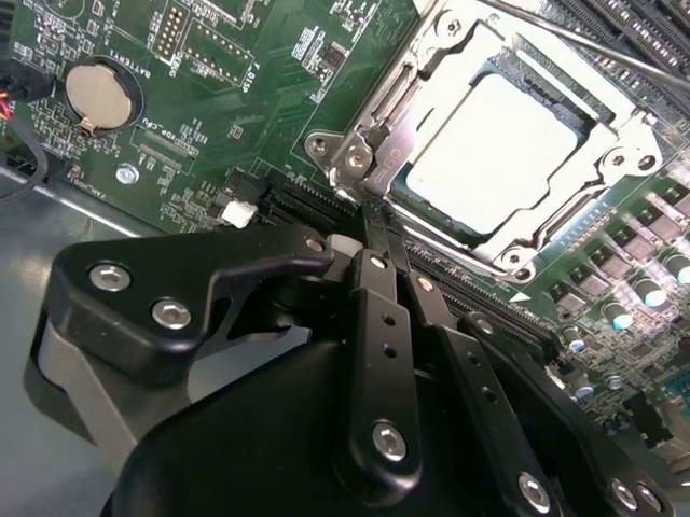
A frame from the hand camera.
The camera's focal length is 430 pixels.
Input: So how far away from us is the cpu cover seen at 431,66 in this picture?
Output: 0.123 m
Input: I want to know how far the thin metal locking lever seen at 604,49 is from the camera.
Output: 0.122 m
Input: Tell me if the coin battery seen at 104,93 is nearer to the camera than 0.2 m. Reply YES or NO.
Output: YES
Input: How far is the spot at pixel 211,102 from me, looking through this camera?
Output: 0.137 m
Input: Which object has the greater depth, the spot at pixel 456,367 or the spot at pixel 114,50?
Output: the spot at pixel 114,50
